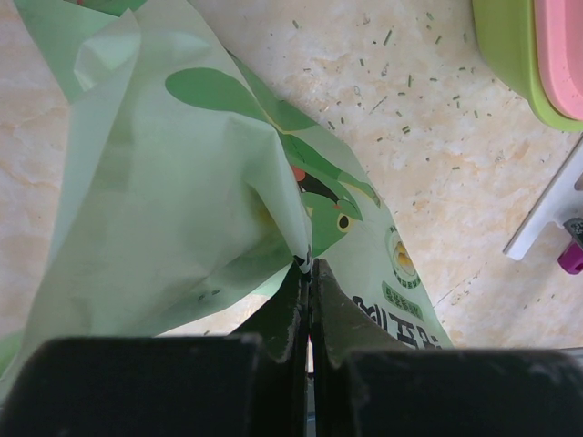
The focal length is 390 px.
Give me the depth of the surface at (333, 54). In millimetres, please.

The camera is 266 millimetres from the surface at (333, 54).

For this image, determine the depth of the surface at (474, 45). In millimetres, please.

294 millimetres from the camera.

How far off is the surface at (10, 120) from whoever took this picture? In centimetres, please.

The surface at (10, 120) sits about 23.2 centimetres away.

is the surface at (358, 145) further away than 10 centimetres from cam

yes

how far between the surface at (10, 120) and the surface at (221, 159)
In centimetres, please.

~16.3 centimetres

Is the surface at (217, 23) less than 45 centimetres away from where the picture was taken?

yes

